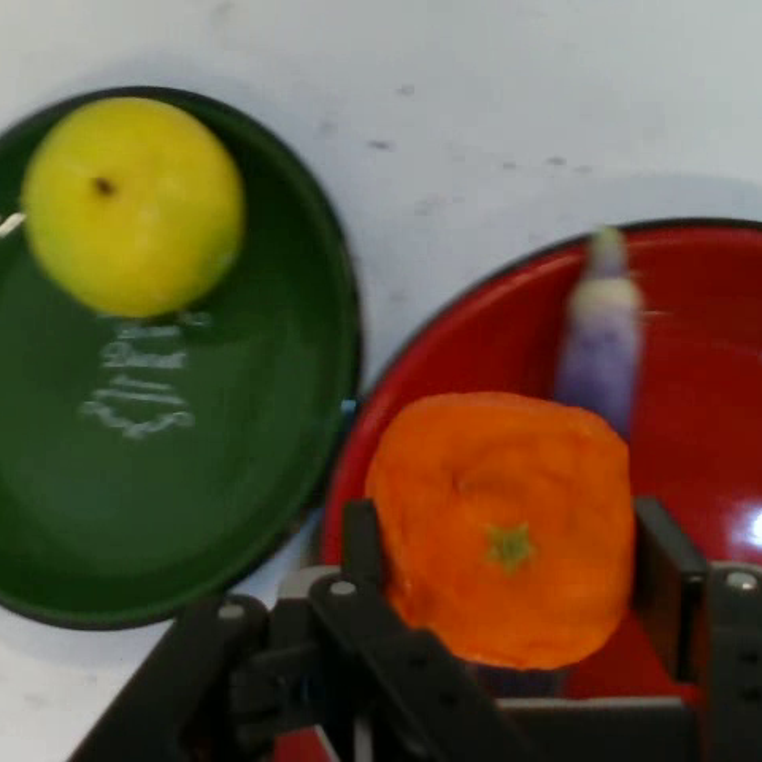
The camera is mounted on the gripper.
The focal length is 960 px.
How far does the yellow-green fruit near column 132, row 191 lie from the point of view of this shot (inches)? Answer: about 13.9 inches
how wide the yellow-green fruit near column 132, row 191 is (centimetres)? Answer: about 8.4 centimetres
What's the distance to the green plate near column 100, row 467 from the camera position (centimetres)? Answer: about 42.2 centimetres
